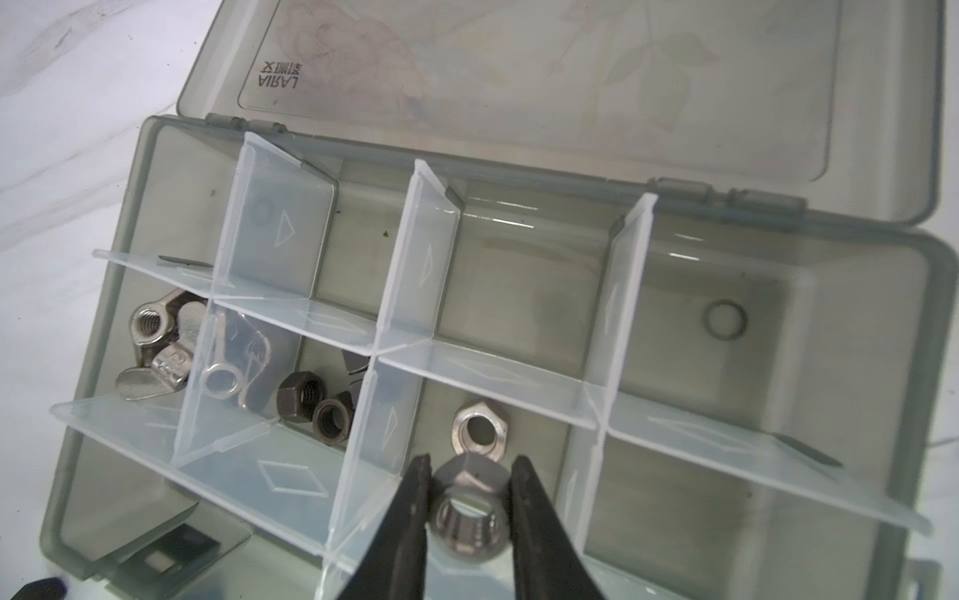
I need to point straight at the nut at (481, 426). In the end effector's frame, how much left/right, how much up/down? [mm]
right by 8 and down by 37
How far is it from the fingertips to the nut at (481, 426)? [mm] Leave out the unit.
62
